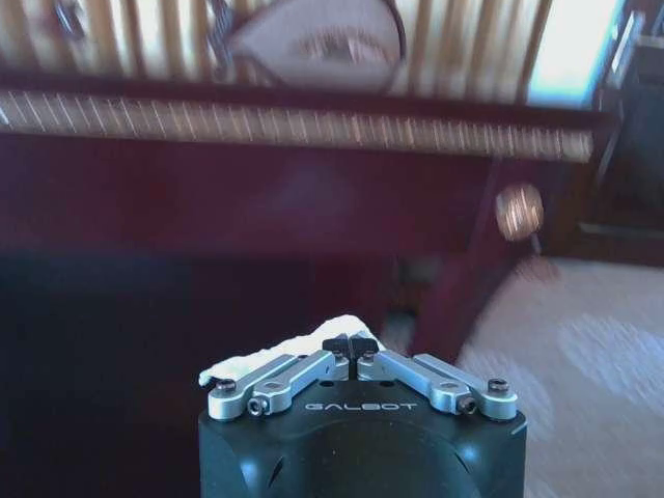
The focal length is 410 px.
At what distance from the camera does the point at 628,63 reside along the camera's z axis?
147.7 centimetres

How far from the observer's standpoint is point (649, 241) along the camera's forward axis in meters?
1.82

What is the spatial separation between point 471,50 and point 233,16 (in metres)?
1.09

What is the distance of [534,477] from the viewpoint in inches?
35.92

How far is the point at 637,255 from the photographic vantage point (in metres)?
1.86

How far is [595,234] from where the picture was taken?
5.966 ft

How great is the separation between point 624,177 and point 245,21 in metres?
1.64

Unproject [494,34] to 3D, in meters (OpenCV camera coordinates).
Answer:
(0.756, -0.982, 1.820)

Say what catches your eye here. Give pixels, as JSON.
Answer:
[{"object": "tissue", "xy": [265, 359]}]

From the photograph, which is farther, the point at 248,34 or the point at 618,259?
the point at 618,259

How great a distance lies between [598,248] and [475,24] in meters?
1.16

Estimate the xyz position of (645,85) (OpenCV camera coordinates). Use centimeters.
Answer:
(119.5, -62.3, 150.9)

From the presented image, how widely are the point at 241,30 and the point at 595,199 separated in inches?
63.01

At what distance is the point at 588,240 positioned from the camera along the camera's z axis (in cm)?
183.6

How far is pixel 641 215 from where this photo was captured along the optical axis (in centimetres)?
177.3

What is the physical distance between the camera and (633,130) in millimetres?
1603
